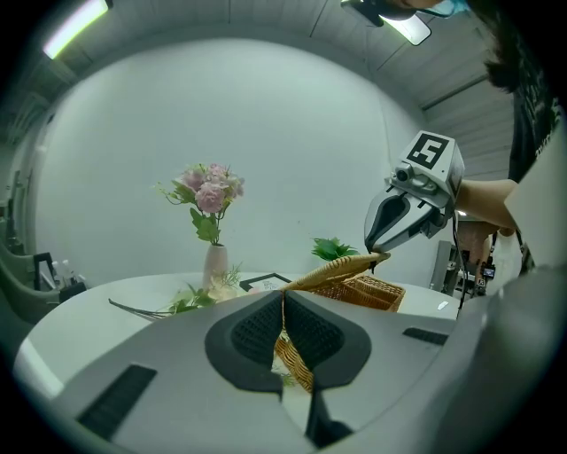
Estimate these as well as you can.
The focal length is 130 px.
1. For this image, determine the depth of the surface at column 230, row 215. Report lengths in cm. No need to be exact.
Estimated at 49 cm.
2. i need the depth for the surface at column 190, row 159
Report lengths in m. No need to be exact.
Looks like 0.45 m.
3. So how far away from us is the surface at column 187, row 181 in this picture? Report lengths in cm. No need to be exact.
Roughly 20 cm.
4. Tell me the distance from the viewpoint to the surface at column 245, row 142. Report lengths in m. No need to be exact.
It's about 0.49 m away.
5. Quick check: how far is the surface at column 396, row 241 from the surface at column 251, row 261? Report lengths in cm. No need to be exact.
I get 47 cm.
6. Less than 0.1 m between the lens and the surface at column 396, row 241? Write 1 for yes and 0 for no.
0
